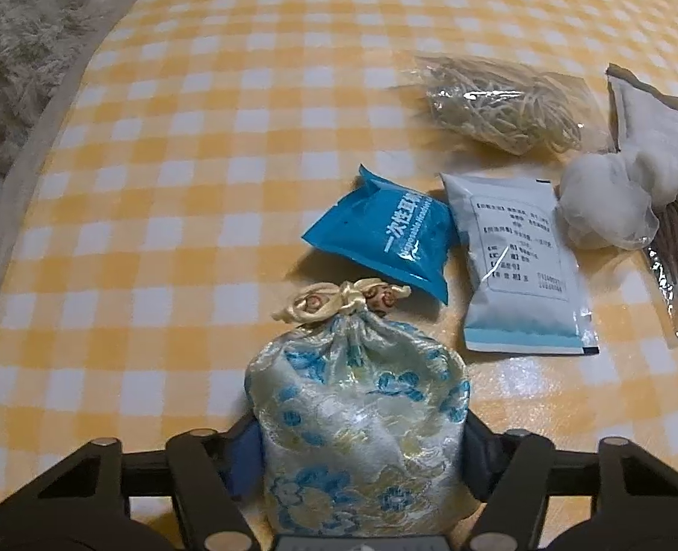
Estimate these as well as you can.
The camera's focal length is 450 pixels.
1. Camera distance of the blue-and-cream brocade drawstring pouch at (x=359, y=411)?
0.124 m.
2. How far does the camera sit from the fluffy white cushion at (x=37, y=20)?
0.425 m.
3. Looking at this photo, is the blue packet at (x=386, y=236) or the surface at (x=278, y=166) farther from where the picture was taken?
The surface at (x=278, y=166).
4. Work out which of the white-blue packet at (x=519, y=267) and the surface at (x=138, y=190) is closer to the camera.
The white-blue packet at (x=519, y=267).
